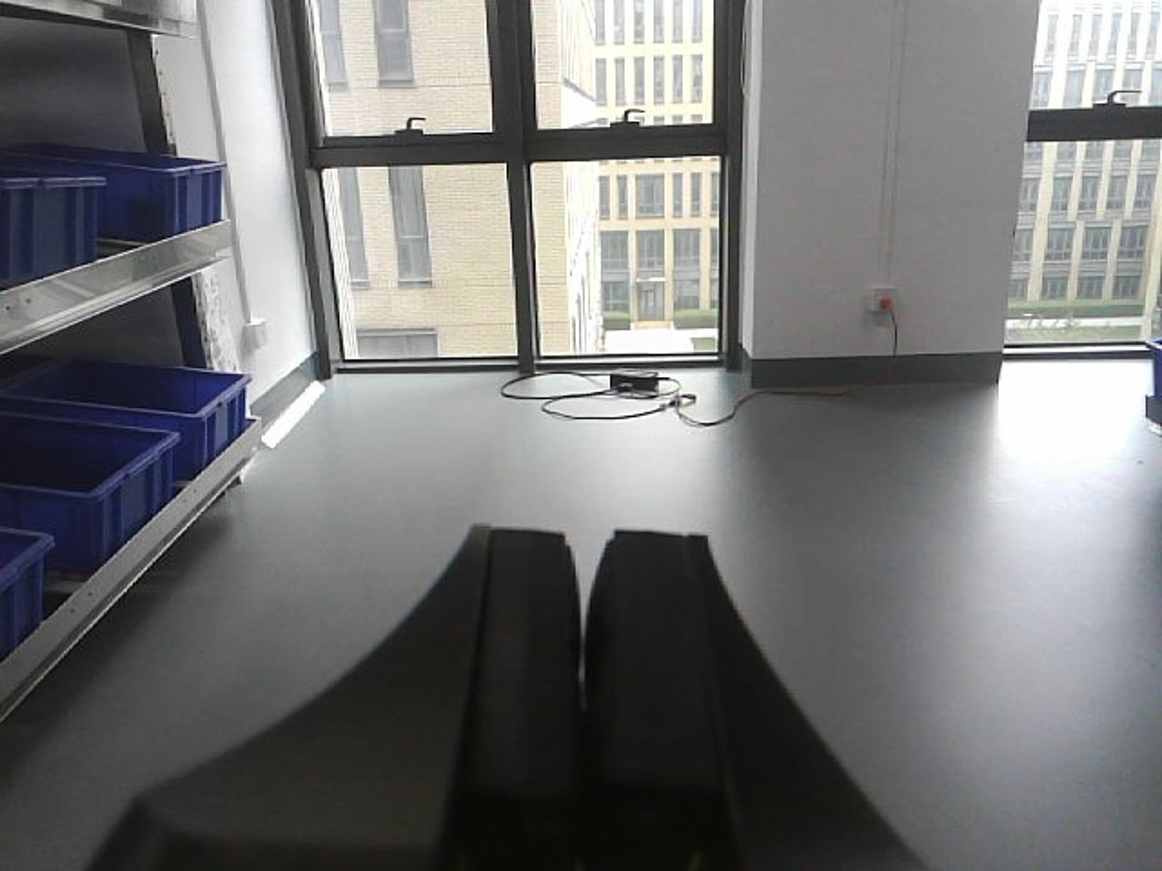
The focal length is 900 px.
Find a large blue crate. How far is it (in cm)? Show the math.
Pixel: (29, 572)
Endpoints: (26, 532), (26, 636)
Span in the image = 636 − 532 = 104 px
Real span ≈ 15.9 cm
Depth = focal length × real span / span in the image = 900 × 15.9 / 104 = 137.6 cm
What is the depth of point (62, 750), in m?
1.455
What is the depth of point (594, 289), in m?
3.310
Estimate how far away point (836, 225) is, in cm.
290.8
